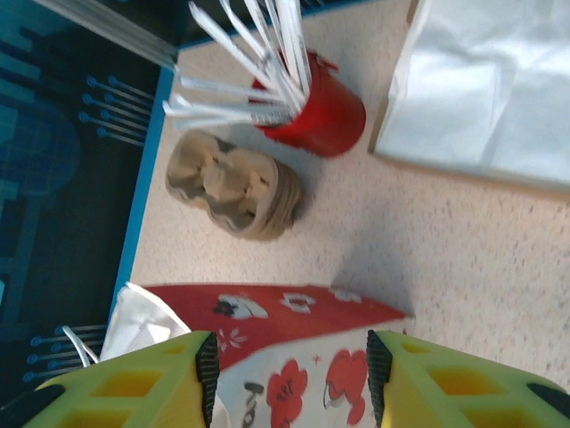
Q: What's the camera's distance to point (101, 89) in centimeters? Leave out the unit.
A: 71.8
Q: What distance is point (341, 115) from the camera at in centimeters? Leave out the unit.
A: 39.9
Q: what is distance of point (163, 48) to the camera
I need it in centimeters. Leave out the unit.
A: 77.6
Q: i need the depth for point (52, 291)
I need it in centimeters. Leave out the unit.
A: 70.9
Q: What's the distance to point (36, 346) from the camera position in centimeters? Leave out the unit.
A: 70.2
